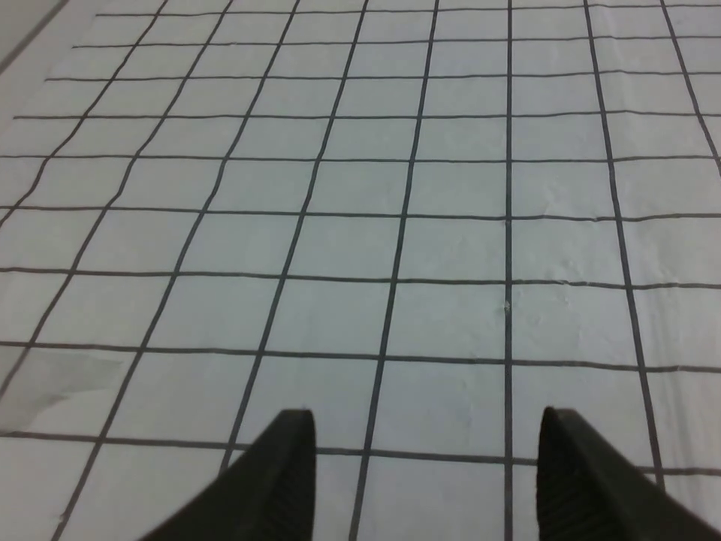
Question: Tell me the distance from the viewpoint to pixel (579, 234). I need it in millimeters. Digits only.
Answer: 295

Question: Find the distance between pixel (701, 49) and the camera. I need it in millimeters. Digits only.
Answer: 384

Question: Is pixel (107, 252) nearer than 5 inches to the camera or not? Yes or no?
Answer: No

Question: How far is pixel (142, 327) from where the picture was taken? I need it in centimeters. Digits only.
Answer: 28.6

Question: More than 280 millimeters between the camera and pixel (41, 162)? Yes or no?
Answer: Yes

